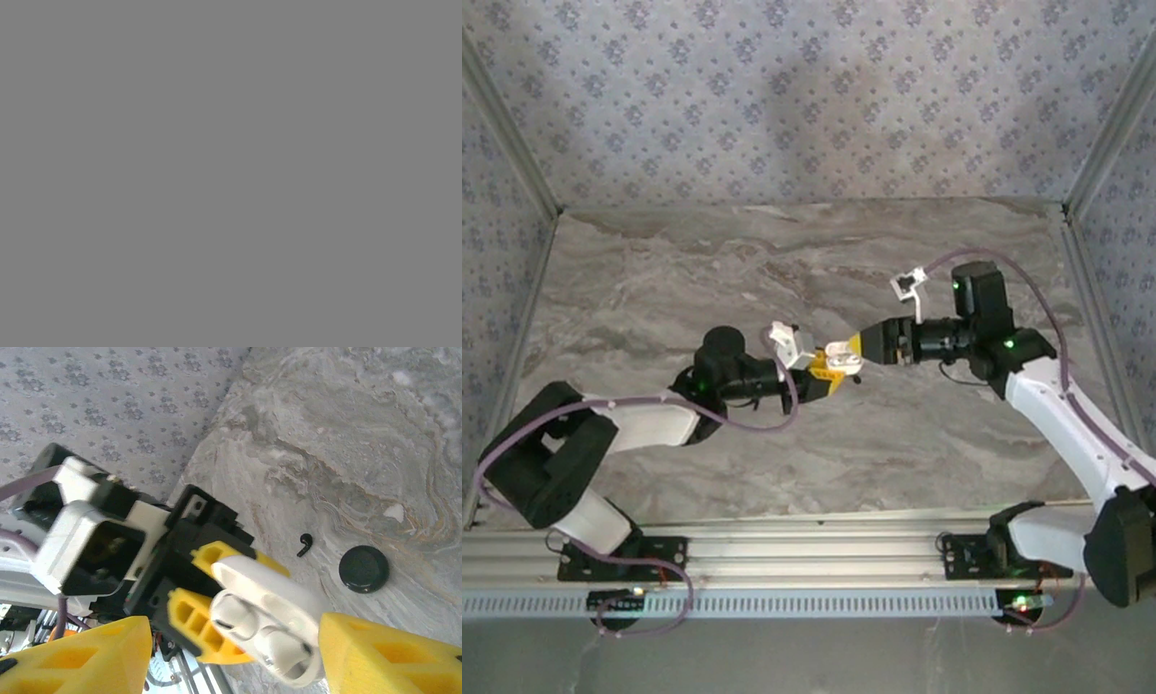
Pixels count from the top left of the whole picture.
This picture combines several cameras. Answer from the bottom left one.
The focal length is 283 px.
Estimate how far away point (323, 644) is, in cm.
9.0
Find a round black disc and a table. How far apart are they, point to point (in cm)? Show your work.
Round black disc: pixel (365, 569), depth ~ 28.1 cm
Table: pixel (347, 434), depth ~ 37.7 cm
Difference in the image plane ~ 16.6 cm
Depth difference = 37.7 - 28.1 = 9.6 cm
Total distance = sqrt(difference in the image plane**2 + depth difference**2) = sqrt(16.6**2 + 9.6**2) = 19.2 cm
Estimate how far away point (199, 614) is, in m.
0.157
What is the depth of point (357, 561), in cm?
28.8
